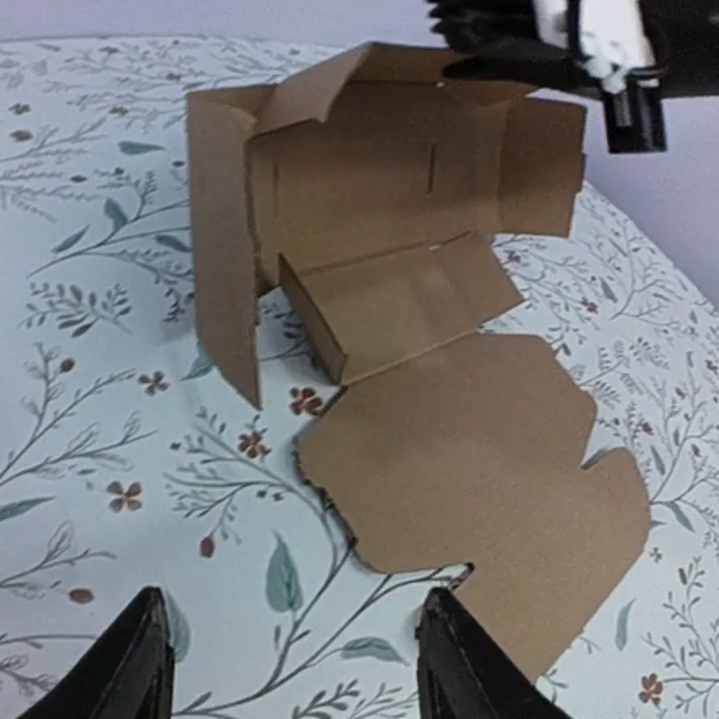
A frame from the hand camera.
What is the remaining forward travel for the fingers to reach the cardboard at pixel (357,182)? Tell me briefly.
21.7cm in the pointing direction.
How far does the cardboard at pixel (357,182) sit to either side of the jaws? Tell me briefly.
Should be 3.1cm right.
